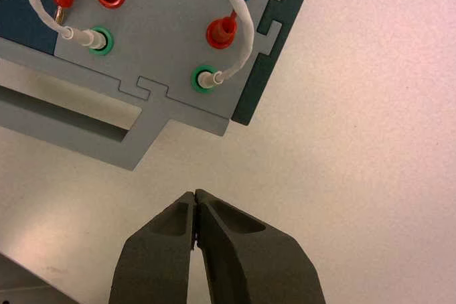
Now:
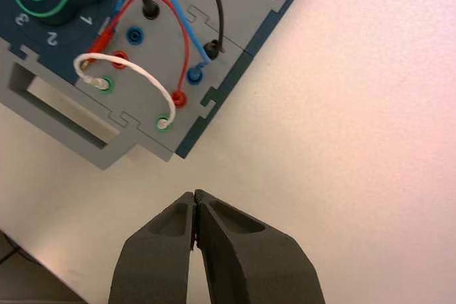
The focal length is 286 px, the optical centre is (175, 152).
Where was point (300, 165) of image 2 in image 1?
[333, 126]
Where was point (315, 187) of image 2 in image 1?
[352, 154]
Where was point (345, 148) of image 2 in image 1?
[394, 100]
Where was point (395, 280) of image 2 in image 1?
[444, 260]
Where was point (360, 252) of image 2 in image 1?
[403, 230]
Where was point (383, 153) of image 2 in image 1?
[447, 103]
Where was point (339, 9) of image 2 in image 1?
out of view
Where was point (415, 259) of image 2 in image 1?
out of view
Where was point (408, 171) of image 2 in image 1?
out of view
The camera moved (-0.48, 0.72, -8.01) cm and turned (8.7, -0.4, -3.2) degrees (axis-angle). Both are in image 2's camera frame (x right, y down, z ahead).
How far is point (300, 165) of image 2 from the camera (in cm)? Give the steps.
Same point in image 1: (333, 126)
Lens distortion: small
Corrected for the turn = (333, 126) rotated by (-8.7, 0.4, 3.2) degrees = (336, 178)
Shift in x = 336 - 300 = 36 px
Pixels from centre = 336 - 175 = 161 px
Depth = (focal length × move right - pixels from centre × move ahead) / shift = (286 × (-0.48) - 161 × (-8.01)) / 36 = (-137.28 - (-1289.61)) / 36 = 1152.33 / 36 = 32.0 cm
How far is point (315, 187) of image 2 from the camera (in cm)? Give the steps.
Same point in image 1: (352, 154)
Lens distortion: small
Corrected for the turn = (352, 154) rotated by (-8.7, 0.4, 3.2) degrees = (356, 208)
Shift in x = 356 - 315 = 41 px
Pixels from centre = 356 - 175 = 181 px
Depth = (focal length × move right - pixels from centre × move ahead) / shift = (286 × (-0.48) - 181 × (-8.01)) / 41 = (-137.28 - (-1449.81)) / 41 = 1312.53 / 41 = 32.0 cm
